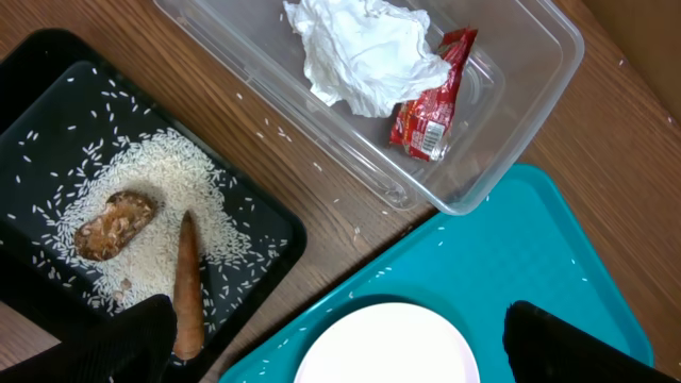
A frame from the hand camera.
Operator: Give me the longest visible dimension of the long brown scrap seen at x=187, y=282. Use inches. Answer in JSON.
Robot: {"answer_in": 4.9}
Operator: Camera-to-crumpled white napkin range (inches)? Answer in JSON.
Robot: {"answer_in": 11.8}
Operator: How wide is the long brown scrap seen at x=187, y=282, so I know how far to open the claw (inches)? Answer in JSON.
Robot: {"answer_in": 0.8}
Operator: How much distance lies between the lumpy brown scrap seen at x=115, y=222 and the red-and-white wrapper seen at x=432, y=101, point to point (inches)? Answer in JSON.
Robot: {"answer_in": 11.7}
